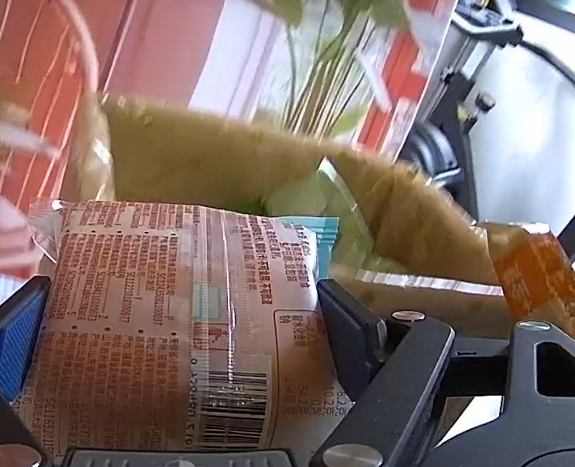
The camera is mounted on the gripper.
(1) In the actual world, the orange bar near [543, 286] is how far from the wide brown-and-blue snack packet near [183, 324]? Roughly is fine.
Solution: 184 mm or so.
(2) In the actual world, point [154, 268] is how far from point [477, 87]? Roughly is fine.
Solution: 1556 mm or so.
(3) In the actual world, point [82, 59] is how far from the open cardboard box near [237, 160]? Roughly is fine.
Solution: 219 mm or so.
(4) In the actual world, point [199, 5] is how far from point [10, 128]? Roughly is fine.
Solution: 242 mm or so.
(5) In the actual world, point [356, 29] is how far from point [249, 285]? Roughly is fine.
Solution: 649 mm or so.
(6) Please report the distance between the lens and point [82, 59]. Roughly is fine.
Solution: 537 mm, roughly.
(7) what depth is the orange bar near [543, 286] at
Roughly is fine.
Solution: The camera is 245 mm from the orange bar near [543, 286].
